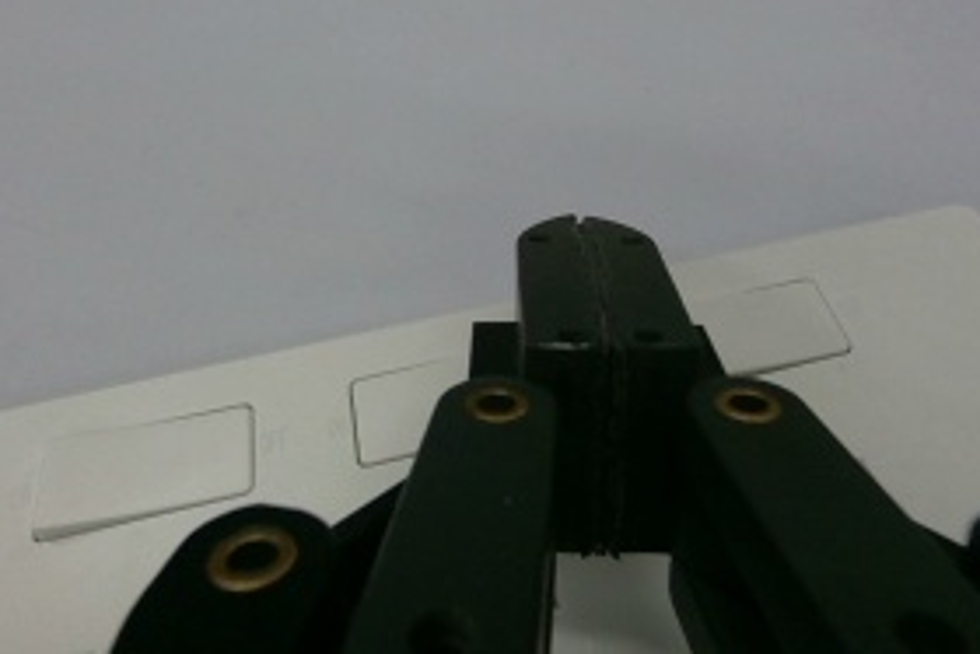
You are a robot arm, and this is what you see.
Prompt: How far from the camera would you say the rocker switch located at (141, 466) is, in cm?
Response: Estimated at 10.5 centimetres.

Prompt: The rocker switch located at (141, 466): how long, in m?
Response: It's about 0.030 metres long.

